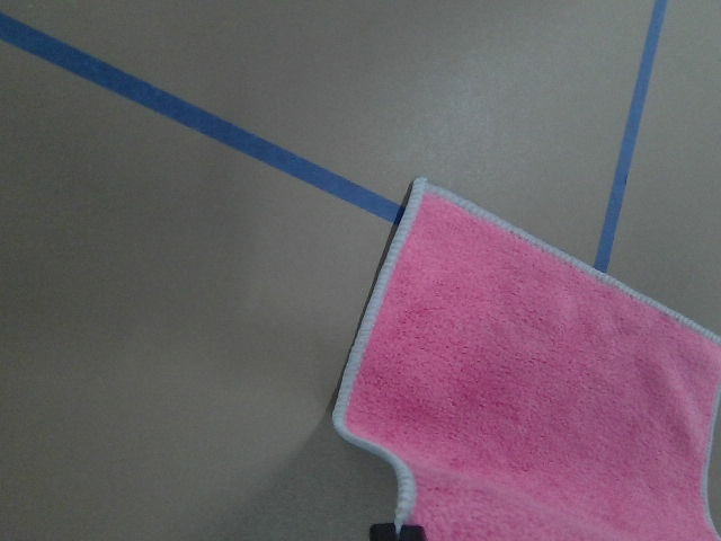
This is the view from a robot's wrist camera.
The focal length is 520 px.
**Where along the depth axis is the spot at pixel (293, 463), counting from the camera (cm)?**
23.6

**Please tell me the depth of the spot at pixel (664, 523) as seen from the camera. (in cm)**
30.7

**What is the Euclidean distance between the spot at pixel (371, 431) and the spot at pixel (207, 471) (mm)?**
75

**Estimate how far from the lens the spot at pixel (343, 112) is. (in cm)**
25.8

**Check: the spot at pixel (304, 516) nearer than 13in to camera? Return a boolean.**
True

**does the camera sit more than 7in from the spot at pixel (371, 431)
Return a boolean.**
True

